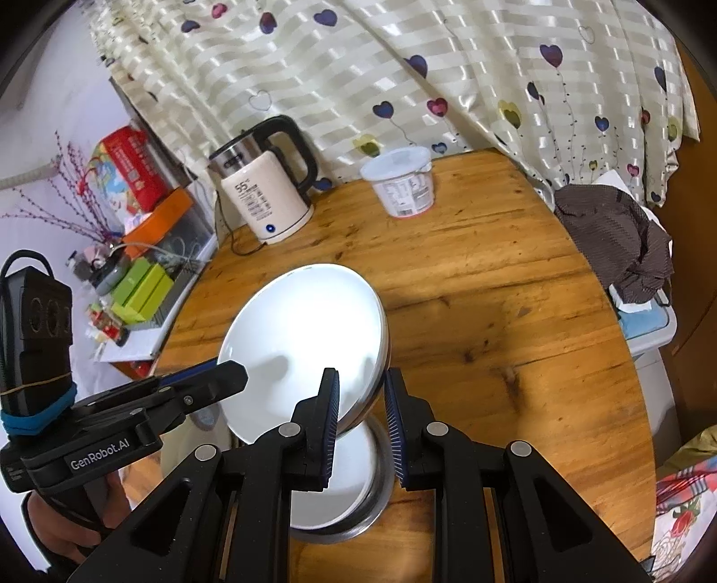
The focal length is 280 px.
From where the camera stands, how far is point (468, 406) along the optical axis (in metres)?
0.214

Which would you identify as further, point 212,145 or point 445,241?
point 212,145

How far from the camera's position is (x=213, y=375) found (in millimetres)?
131

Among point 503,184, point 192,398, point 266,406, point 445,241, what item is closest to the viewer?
point 192,398

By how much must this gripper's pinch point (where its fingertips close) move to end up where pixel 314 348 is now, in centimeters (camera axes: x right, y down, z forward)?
(-2.9, -0.8, 4.7)

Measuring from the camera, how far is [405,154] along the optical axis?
1.277ft

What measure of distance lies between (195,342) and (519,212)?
591mm

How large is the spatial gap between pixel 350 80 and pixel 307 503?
2.345 feet

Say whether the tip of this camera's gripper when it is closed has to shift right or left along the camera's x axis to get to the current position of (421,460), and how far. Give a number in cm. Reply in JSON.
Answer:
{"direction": "right", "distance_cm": 1.8}

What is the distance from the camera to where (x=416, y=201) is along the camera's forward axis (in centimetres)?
39.9

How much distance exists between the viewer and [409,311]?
1.013 feet

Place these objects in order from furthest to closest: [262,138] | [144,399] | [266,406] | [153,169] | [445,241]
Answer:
[153,169], [262,138], [445,241], [266,406], [144,399]

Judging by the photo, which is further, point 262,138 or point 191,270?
point 191,270

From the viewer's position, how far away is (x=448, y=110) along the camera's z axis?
492 mm

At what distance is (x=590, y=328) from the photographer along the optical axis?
0.199 meters

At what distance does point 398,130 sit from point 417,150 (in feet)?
0.748

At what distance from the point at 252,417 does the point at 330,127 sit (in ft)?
2.001

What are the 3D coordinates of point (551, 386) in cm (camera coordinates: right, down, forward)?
(16.9, 7.1, 19.0)

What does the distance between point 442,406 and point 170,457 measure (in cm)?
35.4

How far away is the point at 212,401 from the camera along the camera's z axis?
0.127 metres

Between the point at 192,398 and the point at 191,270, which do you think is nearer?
the point at 192,398

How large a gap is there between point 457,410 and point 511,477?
0.569 ft

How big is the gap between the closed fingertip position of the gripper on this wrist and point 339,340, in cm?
4.2

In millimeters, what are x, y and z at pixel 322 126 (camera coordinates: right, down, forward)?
(-80, -399, 524)

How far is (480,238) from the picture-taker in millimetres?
335

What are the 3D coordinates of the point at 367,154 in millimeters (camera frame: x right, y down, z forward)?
(22, -353, 580)

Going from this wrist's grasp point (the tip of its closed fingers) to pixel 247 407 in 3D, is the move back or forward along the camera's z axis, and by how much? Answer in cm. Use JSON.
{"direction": "forward", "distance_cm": 2.0}
